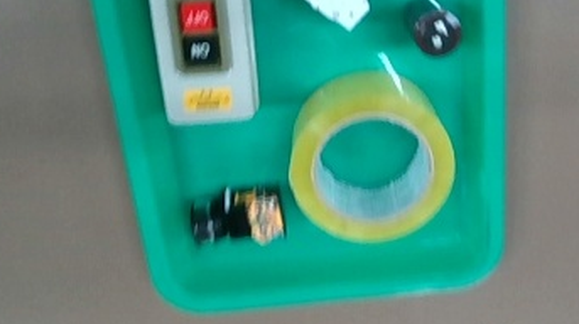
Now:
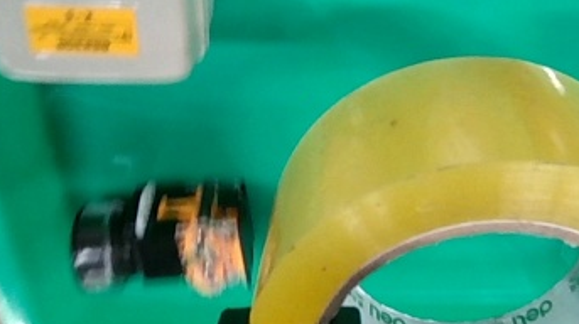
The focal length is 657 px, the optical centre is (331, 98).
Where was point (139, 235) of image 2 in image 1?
[226, 212]
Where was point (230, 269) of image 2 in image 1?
[275, 227]
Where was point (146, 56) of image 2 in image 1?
[235, 108]
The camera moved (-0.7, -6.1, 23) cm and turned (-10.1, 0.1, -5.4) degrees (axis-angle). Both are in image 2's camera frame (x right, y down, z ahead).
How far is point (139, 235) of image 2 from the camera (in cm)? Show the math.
Same point in image 1: (226, 212)
Lens distortion: small
With the camera's turn undone = (226, 212) rotated by (10.1, -0.1, 5.4) degrees = (222, 85)
Parallax in y = 85 − 235 = -150 px
Pixels from centre = 85 − 98 = -13 px
Depth = (focal length × move down − pixels from centre × move ahead) / parallax = (657 × (-6.1) − (-13) × 23) / (-150) = (-4007.7 − (-299)) / (-150) = -3708.7 / (-150) = 24.7 cm
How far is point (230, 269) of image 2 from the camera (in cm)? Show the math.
Same point in image 1: (275, 227)
Lens distortion: small
With the camera's turn undone = (275, 227) rotated by (10.1, -0.1, 5.4) degrees = (269, 104)
Parallax in y = 104 − 269 = -165 px
Pixels from centre = 104 − 98 = 6 px
Depth = (focal length × move down − pixels from centre × move ahead) / parallax = (657 × (-6.1) − 6 × 23) / (-165) = (-4007.7 − 138) / (-165) = -4145.7 / (-165) = 25.1 cm
